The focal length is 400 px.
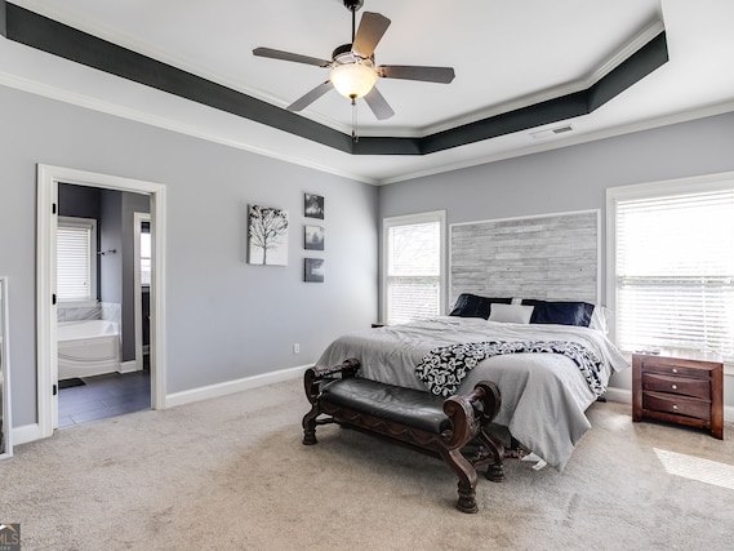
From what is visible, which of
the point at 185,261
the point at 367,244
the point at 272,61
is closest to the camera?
the point at 272,61

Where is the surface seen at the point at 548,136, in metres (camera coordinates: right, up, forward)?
(1.89, 1.46, 4.29)

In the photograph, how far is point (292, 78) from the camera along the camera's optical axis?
3476 mm

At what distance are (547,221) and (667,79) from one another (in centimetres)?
172

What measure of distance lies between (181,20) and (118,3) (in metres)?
0.37

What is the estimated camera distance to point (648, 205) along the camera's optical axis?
13.1 ft

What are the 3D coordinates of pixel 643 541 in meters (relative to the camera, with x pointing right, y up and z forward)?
(1.27, -1.23, 1.92)

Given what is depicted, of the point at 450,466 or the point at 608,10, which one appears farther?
the point at 608,10

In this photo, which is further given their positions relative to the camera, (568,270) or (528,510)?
(568,270)

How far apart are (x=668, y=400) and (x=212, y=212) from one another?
14.5ft

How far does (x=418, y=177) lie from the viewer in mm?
5707

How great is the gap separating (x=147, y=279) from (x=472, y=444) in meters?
4.76

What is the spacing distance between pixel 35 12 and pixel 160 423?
3.05 meters

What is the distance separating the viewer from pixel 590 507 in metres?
2.20

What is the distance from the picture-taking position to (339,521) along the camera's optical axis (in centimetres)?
202

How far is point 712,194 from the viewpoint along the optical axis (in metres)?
3.68

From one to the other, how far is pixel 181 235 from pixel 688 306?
4.75m

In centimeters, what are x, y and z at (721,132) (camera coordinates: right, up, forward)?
(307, 124, 364)

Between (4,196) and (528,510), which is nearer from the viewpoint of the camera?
(528,510)

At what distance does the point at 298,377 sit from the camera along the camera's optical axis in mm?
4938

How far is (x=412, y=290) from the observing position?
19.1ft

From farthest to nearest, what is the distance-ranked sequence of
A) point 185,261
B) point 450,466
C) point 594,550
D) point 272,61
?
1. point 185,261
2. point 272,61
3. point 450,466
4. point 594,550

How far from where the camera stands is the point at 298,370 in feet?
16.3
